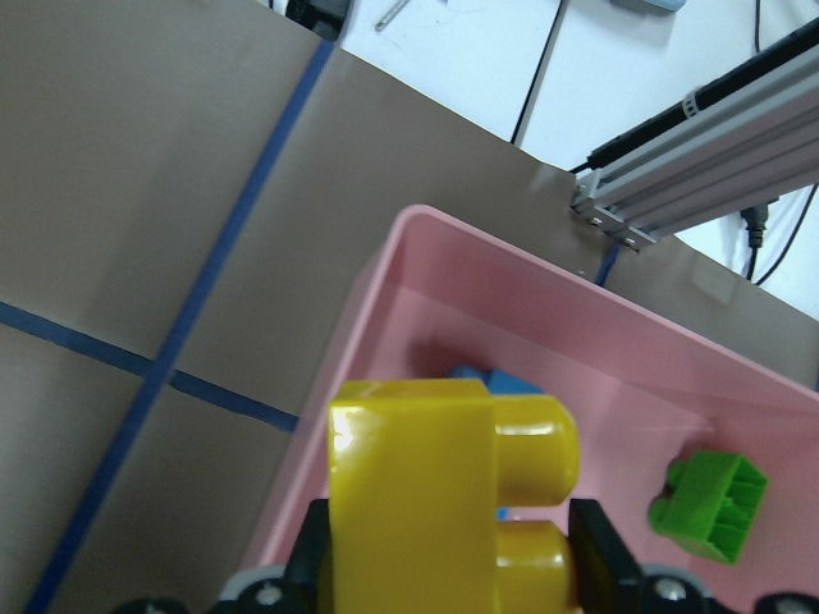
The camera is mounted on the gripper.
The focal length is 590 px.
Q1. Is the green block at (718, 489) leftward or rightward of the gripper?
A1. Right.

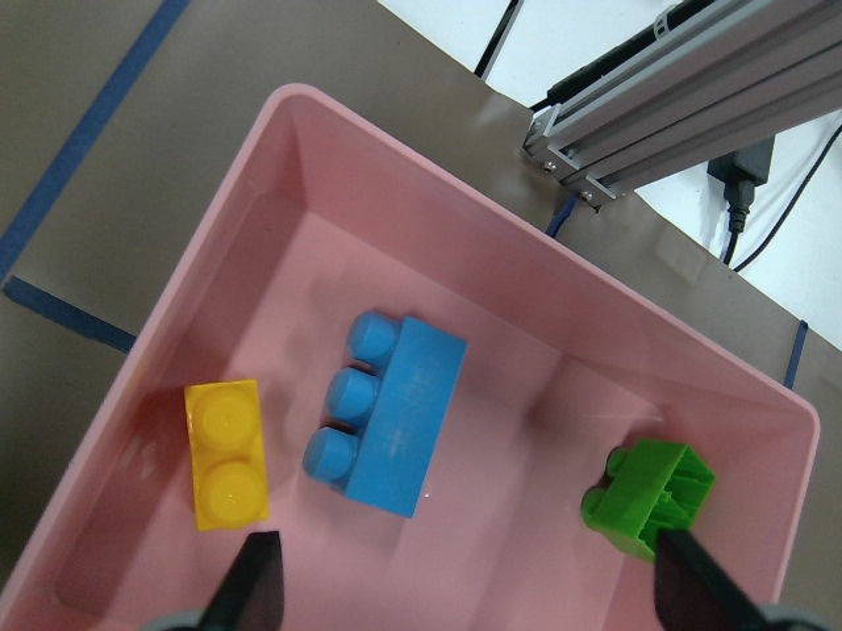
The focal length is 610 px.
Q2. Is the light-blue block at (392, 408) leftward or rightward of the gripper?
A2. Left.

